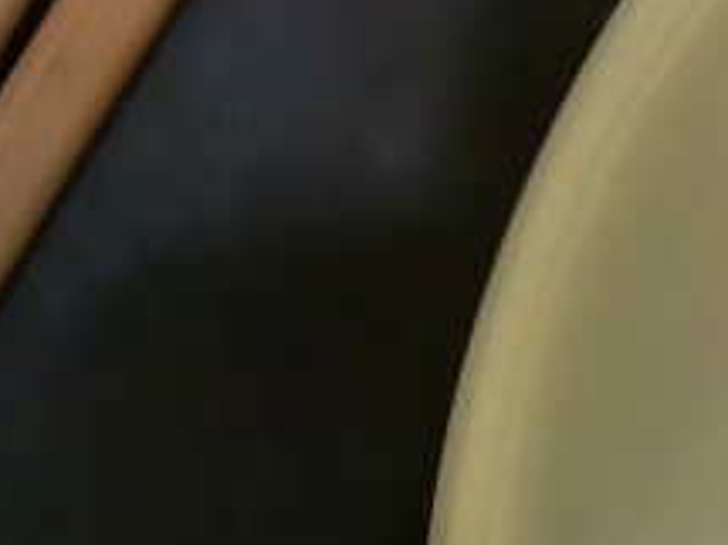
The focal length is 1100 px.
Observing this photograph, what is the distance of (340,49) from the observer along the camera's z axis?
9.3cm

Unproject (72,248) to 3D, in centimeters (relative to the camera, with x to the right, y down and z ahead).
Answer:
(-2.4, -0.2, 9.3)

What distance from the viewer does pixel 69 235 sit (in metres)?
0.092

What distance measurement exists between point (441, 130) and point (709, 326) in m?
0.029

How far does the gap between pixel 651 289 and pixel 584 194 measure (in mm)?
10

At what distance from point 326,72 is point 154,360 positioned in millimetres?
28

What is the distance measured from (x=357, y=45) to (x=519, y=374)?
31 millimetres

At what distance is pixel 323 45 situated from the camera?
9.3cm

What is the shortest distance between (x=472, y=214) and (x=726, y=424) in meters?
0.030

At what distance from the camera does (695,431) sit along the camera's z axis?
0.319ft

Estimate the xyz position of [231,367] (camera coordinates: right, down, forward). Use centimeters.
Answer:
(-1.1, 0.8, 9.5)

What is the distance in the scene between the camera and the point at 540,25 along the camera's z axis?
0.095 m

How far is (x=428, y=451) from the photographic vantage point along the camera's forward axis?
98mm

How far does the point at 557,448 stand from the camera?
96mm

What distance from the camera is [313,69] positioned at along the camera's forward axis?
93 millimetres

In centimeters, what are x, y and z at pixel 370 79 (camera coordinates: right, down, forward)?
(0.1, -1.6, 9.4)

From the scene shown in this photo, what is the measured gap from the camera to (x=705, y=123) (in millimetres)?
94
